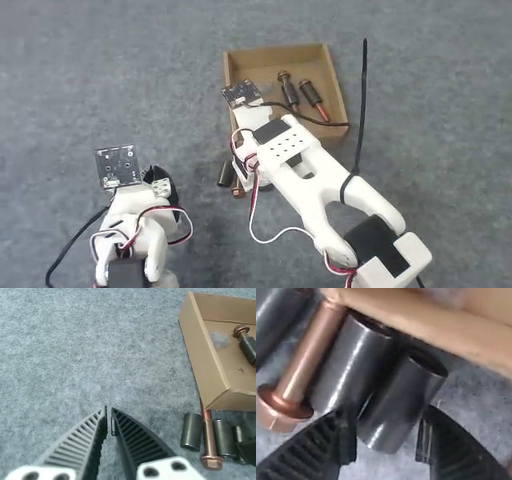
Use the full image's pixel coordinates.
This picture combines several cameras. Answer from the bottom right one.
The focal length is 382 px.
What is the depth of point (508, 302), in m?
0.133
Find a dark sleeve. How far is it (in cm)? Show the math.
Location: (398, 398)
Edge pixels: (368, 447), (431, 355)
Apparent span = √((431 − 368)² + (447 − 355)²) = 112 px
Physical span ≈ 4.0 cm
Distance = focal length × physical span / apparent span = 382 × 4.0 / 112 = 13.6 cm
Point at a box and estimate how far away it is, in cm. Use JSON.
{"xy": [470, 333], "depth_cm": 10.5}
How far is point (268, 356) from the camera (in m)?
0.139
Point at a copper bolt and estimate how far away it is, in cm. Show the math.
Location: (296, 375)
Edge pixels: (275, 431), (315, 311)
Apparent span = √((315 − 275)² + (431 − 311)²) = 126 px
Physical span ≈ 4.4 cm
Distance = focal length × physical span / apparent span = 382 × 4.4 / 126 = 13.3 cm
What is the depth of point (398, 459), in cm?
15.4
